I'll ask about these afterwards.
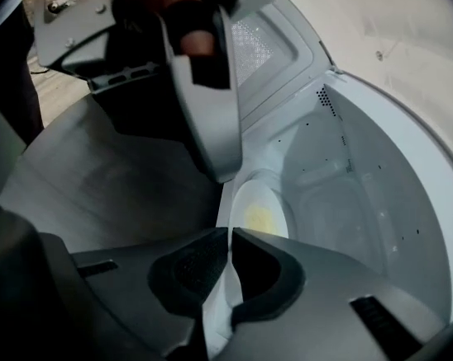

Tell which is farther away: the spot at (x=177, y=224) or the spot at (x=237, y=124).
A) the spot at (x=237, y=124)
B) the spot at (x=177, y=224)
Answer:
B
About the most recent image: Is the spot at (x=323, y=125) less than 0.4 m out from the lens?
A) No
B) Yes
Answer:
B
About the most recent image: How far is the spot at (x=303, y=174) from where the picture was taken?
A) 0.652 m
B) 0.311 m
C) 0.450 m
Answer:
B
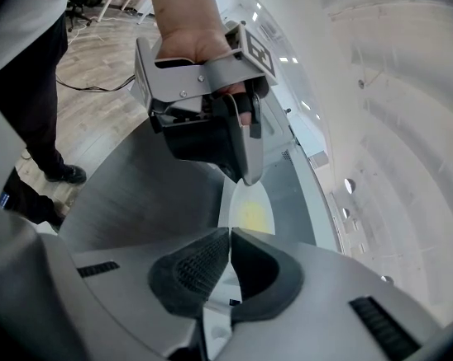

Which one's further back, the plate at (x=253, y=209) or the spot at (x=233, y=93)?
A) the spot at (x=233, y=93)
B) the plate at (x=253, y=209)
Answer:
B
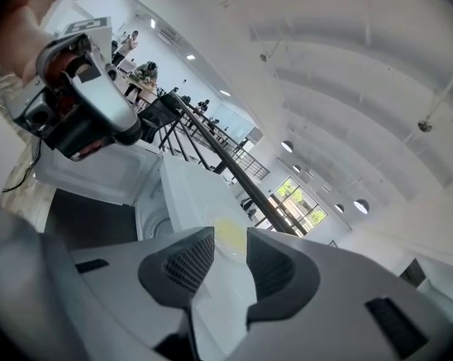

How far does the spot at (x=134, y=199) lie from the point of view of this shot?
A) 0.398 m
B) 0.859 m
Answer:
A
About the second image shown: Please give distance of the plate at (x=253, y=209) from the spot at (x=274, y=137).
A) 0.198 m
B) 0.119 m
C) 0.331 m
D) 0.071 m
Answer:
A
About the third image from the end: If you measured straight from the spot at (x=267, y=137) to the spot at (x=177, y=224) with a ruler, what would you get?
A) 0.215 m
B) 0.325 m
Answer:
A
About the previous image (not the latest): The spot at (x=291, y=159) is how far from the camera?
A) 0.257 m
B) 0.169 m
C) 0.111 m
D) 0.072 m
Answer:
A
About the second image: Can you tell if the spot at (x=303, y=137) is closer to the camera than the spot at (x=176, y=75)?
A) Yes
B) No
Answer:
B
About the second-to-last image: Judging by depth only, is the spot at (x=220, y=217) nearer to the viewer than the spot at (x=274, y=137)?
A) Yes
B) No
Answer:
B
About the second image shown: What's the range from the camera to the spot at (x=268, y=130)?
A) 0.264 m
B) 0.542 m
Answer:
A
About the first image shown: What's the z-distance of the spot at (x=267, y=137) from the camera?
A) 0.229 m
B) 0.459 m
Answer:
A
